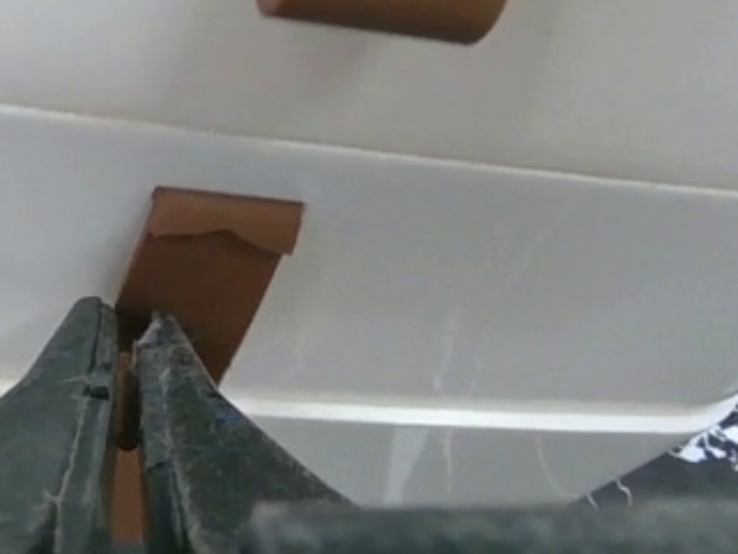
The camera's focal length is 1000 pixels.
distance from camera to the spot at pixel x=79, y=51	0.10m
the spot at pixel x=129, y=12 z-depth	0.10m
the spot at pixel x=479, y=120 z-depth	0.12m
